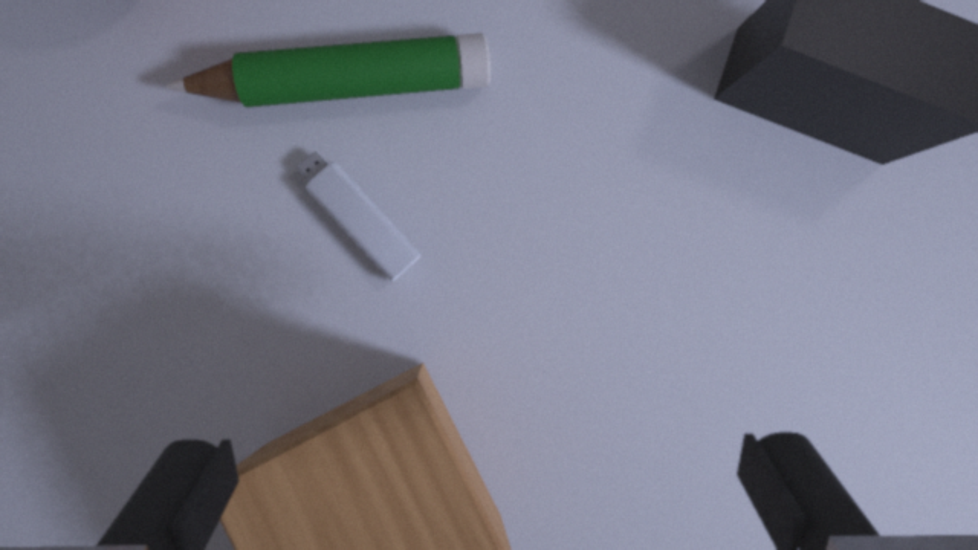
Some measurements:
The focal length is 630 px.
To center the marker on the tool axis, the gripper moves four centimetres to the left and six centimetres up.
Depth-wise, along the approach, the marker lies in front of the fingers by ten centimetres.
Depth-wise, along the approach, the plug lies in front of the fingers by nine centimetres.
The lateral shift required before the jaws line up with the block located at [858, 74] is ten centimetres to the right.
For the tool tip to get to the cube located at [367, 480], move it three centimetres to the left, two centimetres down and two centimetres forward.
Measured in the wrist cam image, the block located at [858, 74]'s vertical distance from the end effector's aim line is six centimetres up.
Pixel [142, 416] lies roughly thirteen centimetres from the fingertips.
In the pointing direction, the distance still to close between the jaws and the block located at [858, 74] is eight centimetres.
